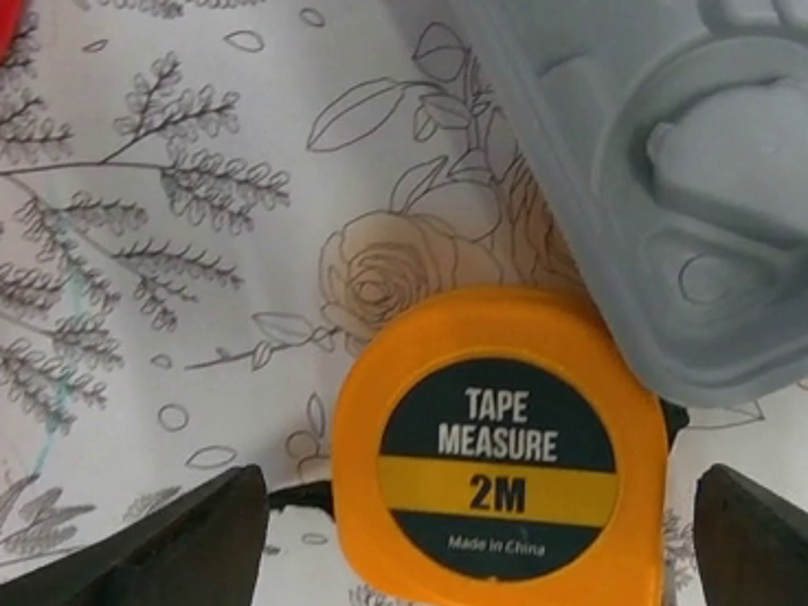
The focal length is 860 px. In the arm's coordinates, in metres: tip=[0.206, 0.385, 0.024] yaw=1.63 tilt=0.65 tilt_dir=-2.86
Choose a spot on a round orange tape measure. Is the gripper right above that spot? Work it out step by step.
Round orange tape measure: at (501, 444)
Spot straight below the gripper: (478, 490)
Gap right in the image ≈ 0.005 m
Gap up in the image ≈ 0.010 m
Image right, in the arm's axes = (cos(yaw), sin(yaw)) = (cos(1.63), sin(1.63)) = (-0.059, 0.998)
Image up, in the arm's axes = (-sin(yaw), cos(yaw)) = (-0.998, -0.059)
Move = gap right × image right + gap up × image up = 0.005 × (-0.059, 0.998) + 0.010 × (-0.998, -0.059) = (-0.010, 0.004) m
New position = tip + move = (0.206, 0.385) + (-0.010, 0.004) = (0.196, 0.389) m
Length of the move = √((-0.010)² + 0.004²) = 0.011 m
Lined up (within 0.02 m)? 0.011 < 0.02, so yes
